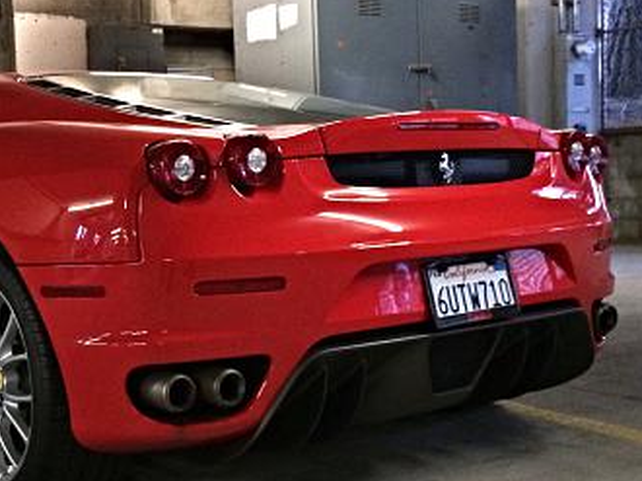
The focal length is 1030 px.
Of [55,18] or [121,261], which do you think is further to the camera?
[55,18]

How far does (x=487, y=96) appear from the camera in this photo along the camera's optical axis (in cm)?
1019

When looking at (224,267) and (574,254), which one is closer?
(224,267)

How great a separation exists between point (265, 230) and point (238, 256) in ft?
0.33

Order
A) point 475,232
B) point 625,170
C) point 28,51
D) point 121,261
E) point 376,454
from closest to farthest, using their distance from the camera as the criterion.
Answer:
point 121,261
point 475,232
point 376,454
point 28,51
point 625,170

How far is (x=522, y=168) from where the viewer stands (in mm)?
3192

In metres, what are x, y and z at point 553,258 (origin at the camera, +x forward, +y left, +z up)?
(3.16, -0.69, -0.05)

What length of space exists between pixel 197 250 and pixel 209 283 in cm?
8

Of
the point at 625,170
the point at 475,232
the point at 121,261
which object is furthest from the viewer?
the point at 625,170

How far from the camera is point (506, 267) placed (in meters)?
2.99

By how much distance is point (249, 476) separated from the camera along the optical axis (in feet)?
10.5

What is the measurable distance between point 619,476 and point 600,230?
2.46ft

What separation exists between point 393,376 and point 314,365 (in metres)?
0.29

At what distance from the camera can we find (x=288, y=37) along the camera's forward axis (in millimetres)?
8928

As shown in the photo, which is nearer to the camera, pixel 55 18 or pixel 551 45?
pixel 55 18

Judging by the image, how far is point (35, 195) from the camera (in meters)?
2.63

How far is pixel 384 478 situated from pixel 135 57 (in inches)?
250

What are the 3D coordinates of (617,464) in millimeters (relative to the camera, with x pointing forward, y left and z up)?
(3336, -919, -698)

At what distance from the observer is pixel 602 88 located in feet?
43.1

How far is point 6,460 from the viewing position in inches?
112

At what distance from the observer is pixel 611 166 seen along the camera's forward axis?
1260 centimetres

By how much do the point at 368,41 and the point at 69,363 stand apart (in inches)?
269

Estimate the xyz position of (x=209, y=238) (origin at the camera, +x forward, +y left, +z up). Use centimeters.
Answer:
(246, 27, 0)
